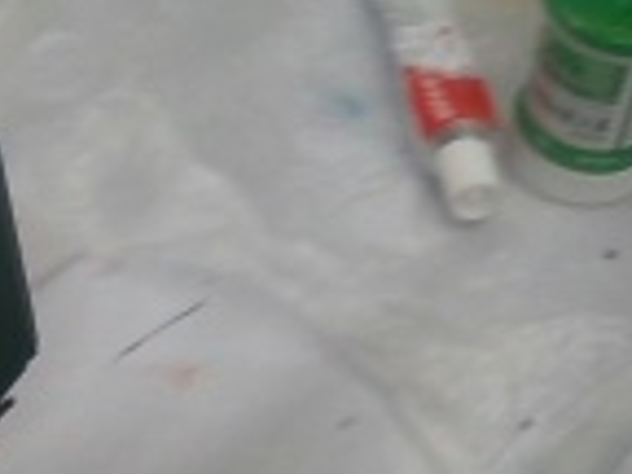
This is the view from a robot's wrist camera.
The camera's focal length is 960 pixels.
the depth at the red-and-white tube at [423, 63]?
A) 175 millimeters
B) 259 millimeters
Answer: B)
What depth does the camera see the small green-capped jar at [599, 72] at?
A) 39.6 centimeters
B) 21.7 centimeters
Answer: B)
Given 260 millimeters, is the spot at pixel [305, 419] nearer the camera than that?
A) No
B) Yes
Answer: B)
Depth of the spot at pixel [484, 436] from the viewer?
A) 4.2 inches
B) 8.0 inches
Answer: B)
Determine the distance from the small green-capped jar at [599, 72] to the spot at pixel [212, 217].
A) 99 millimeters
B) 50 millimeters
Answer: A)
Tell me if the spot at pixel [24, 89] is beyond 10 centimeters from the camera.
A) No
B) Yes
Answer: B)
